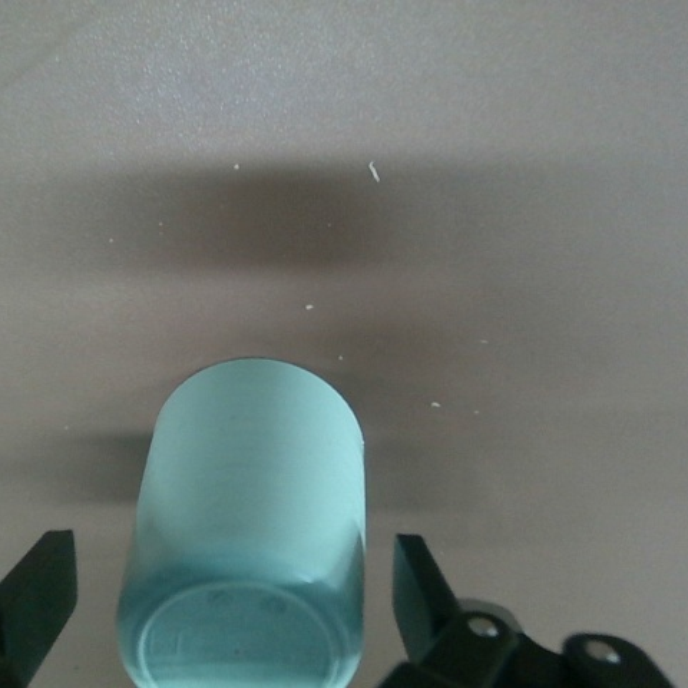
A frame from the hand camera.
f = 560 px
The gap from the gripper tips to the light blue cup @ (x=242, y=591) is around 51 millimeters.
